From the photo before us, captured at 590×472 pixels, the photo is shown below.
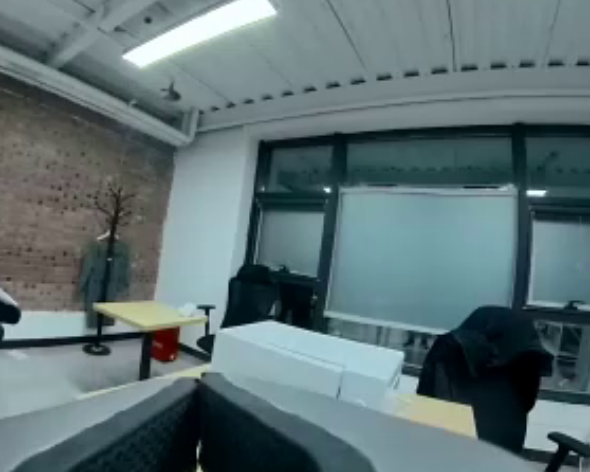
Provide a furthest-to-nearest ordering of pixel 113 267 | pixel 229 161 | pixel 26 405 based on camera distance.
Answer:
pixel 229 161 > pixel 113 267 > pixel 26 405

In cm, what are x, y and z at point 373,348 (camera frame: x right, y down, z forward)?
(23.8, 32.7, 95.0)

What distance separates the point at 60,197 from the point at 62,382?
1.769 m

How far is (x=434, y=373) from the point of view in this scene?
1364 millimetres

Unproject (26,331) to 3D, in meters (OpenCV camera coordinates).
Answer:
(-2.487, 0.977, 2.281)

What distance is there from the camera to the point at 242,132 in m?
3.581

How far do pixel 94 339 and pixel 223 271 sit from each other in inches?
65.29

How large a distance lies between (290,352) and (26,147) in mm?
3019

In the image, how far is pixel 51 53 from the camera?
2077 mm

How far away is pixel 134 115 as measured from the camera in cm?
289.5

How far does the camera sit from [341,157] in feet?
11.167

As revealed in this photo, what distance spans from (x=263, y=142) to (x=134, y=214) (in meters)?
1.793

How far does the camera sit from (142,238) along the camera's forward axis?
3.559 metres

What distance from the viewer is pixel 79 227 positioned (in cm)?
277.5

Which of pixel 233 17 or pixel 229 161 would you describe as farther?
pixel 229 161

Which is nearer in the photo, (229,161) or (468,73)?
(468,73)

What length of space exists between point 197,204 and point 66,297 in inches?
72.76

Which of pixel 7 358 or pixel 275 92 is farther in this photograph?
pixel 275 92

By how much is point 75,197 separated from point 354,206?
287.6 centimetres

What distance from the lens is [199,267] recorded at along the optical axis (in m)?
3.550

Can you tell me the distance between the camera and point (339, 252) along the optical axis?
3.309 metres

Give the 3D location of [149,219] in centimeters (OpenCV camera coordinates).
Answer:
(-177.1, -20.2, 361.8)

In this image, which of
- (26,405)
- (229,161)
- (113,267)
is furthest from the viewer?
(229,161)
